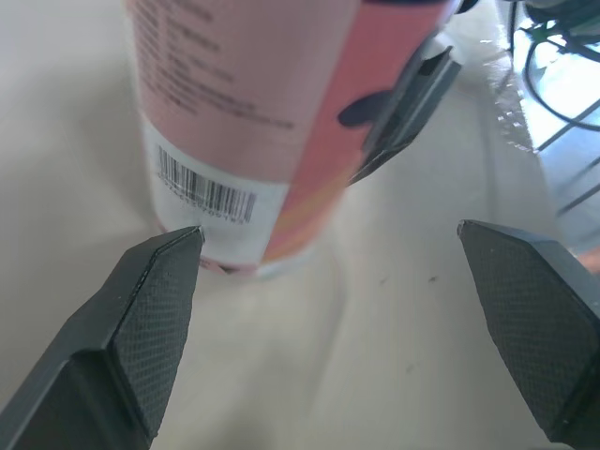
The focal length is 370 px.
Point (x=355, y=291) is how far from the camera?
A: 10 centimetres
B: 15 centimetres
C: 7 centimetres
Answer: B
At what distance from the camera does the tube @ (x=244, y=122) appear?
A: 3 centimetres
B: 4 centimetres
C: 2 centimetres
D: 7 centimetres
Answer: D
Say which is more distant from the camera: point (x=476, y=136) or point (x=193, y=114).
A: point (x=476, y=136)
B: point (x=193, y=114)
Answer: A
